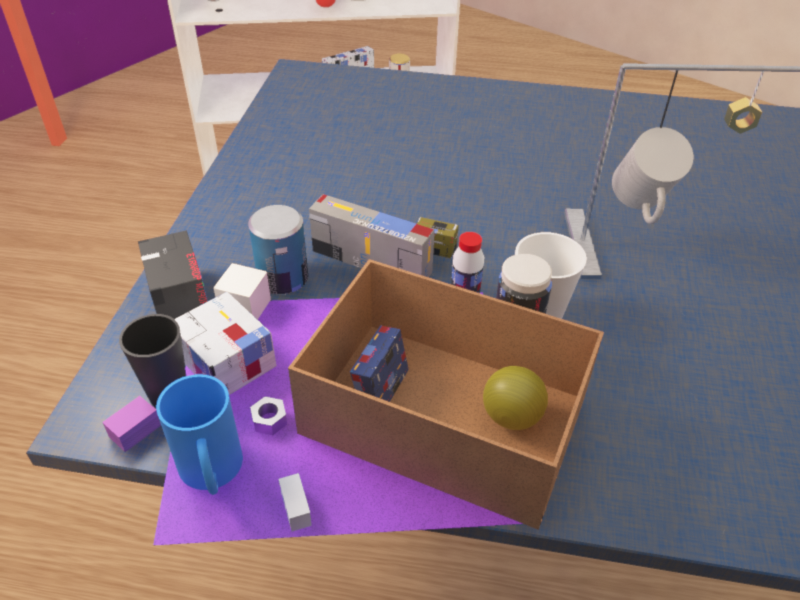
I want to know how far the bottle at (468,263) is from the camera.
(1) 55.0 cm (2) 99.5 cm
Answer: (2) 99.5 cm
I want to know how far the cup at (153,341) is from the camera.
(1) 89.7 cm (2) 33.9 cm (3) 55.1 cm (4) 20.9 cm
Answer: (1) 89.7 cm
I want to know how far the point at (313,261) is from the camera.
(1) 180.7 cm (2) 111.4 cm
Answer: (2) 111.4 cm
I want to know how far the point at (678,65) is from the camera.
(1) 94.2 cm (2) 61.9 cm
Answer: (1) 94.2 cm
